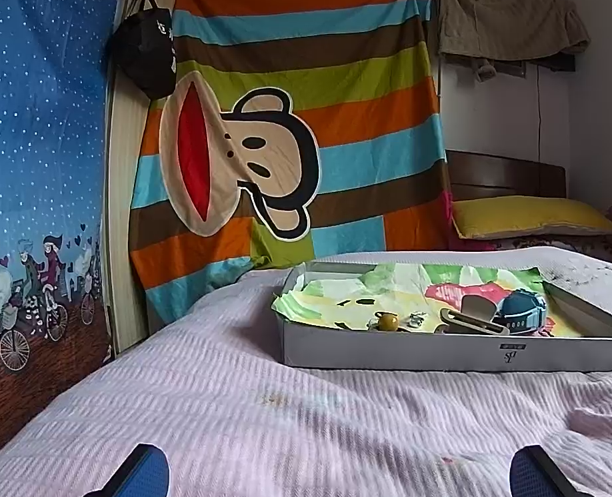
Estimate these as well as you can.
The camera sees the pink bedspread seen at (346, 454) at a depth of 19cm.
Subtracting the depth of pixel (260, 468) from that of the grey tray seen at (463, 357) gives 13cm.
From the grey tray seen at (463, 357) to the pink bedspread seen at (346, 454) it is 15cm.
